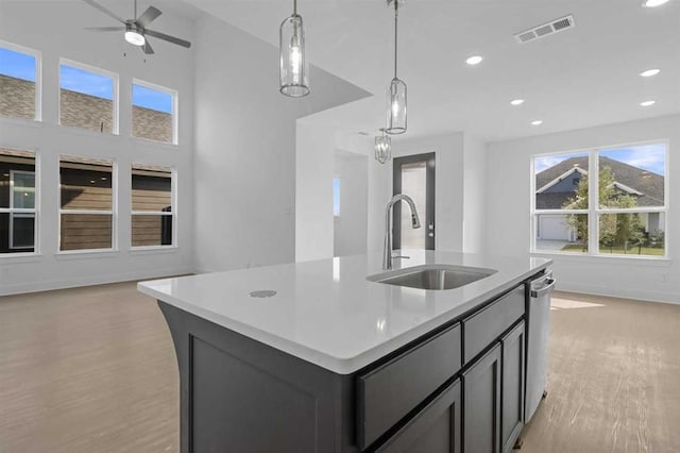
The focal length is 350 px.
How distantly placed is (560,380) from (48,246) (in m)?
7.11

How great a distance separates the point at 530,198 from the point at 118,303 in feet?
21.7

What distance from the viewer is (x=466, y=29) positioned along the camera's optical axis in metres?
2.80

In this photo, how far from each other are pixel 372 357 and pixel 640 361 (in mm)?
3387

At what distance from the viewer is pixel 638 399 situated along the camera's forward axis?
234 centimetres

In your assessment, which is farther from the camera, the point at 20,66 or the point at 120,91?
the point at 120,91

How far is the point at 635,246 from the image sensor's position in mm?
5281

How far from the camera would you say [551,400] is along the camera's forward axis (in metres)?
2.33

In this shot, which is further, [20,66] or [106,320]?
[20,66]

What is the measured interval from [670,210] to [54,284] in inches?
370

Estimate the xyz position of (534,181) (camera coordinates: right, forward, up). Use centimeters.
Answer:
(339, 615, 79)

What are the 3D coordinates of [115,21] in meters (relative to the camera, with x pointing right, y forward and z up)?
(-4.07, 6.40, 3.70)

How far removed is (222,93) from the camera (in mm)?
6828

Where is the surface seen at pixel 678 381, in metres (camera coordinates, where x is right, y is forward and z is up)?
(2.48, 2.59, -1.13)

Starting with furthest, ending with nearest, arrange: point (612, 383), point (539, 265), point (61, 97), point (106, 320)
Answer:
point (61, 97)
point (106, 320)
point (612, 383)
point (539, 265)

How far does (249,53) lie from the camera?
20.6ft

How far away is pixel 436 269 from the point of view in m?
2.06

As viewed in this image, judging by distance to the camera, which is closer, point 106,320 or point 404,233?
point 106,320

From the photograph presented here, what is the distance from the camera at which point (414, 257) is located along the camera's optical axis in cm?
237

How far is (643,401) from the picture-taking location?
7.58 feet

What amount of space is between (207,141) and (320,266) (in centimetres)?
621

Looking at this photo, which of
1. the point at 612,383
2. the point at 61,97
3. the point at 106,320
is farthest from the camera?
the point at 61,97

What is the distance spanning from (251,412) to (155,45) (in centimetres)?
799
